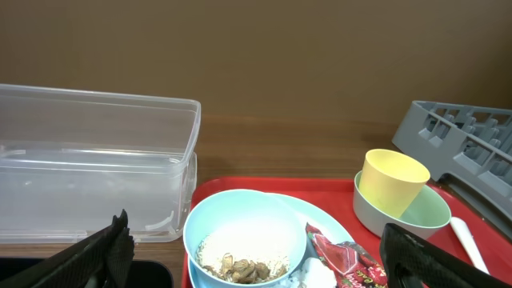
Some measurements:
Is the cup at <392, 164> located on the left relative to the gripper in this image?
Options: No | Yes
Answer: No
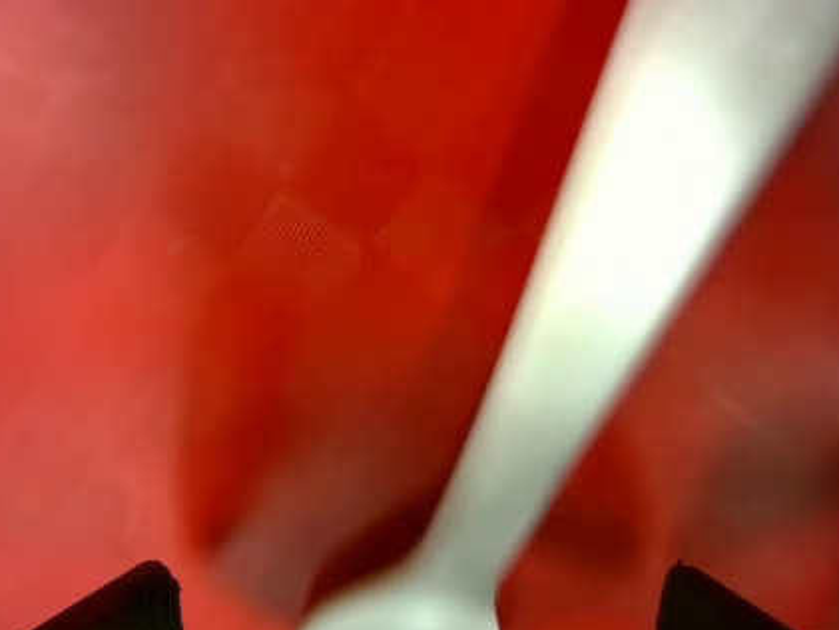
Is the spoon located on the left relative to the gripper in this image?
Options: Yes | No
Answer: No
